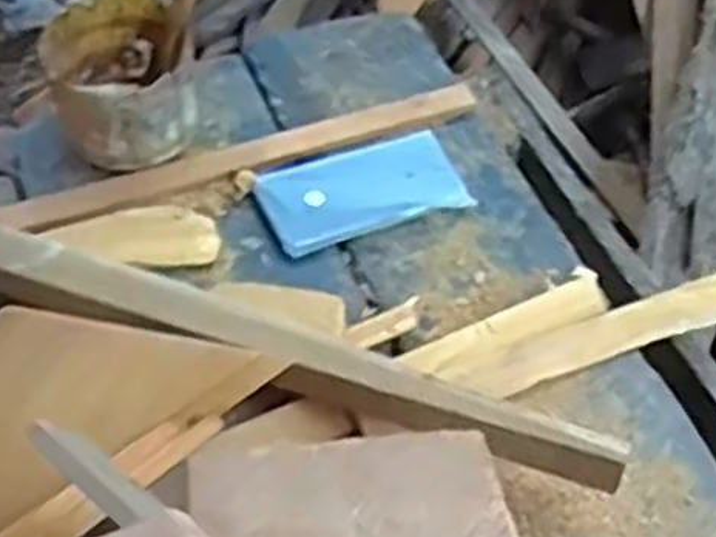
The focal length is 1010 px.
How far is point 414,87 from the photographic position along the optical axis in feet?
3.211

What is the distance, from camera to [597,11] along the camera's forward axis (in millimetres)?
1671

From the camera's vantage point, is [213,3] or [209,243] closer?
[209,243]

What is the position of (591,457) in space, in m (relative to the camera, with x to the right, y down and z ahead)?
(0.154, 0.124, 0.662)

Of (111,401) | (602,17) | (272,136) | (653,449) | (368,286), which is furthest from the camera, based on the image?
(602,17)

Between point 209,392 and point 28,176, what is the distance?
1.158ft

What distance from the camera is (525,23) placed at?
170.0cm

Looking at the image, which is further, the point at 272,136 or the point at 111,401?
the point at 272,136

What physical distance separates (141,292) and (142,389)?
93 millimetres

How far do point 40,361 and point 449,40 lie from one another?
3.773ft

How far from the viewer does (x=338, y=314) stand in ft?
2.555

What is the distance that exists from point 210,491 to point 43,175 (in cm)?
46.0

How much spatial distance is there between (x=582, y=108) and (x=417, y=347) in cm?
92.8

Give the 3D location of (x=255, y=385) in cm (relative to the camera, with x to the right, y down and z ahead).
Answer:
(-7.0, 7.9, 68.8)

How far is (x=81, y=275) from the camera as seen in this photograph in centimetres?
75.5

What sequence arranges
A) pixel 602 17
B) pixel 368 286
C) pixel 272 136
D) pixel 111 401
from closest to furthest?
1. pixel 111 401
2. pixel 368 286
3. pixel 272 136
4. pixel 602 17

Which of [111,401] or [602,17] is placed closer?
[111,401]

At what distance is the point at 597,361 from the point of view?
2.594ft

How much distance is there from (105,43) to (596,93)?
92.2 cm

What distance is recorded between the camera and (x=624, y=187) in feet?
5.107

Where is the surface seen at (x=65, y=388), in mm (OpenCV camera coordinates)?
(-197, 81, 687)

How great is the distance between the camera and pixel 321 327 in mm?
756

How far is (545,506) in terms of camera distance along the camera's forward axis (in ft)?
2.363
